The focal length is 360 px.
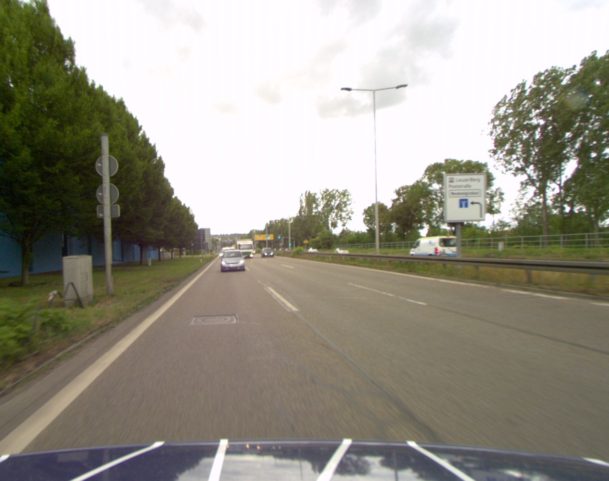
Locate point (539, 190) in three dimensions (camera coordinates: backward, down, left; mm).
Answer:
(-43215, -4788, -22510)

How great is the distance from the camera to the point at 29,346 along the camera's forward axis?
4.65 m

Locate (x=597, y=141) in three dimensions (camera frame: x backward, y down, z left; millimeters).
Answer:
(-36303, -7918, -22843)

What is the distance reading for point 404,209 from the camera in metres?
67.8

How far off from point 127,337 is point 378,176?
67.4ft

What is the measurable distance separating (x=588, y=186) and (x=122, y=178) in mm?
37074

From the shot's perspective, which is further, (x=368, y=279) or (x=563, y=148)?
(x=563, y=148)

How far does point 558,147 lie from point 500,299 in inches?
1314

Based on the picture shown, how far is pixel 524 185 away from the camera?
43734 millimetres

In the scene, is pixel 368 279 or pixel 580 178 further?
pixel 580 178

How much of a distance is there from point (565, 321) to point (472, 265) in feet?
22.3

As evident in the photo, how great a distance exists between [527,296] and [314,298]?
233 inches

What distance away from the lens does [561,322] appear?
867 cm

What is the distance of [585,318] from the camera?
357 inches

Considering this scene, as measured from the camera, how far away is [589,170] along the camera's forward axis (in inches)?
1432

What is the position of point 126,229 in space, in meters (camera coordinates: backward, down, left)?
(-24.94, -0.90, 13.29)

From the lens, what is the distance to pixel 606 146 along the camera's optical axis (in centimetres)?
3654

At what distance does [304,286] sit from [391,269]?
7092 millimetres

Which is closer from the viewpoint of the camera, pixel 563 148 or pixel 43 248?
pixel 43 248

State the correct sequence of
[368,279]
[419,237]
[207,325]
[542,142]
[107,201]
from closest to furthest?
[207,325]
[107,201]
[368,279]
[542,142]
[419,237]

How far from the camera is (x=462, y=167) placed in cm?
5753

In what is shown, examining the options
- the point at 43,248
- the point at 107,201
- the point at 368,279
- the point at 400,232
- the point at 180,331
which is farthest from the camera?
the point at 400,232

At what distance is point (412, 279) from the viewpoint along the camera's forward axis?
17595 mm
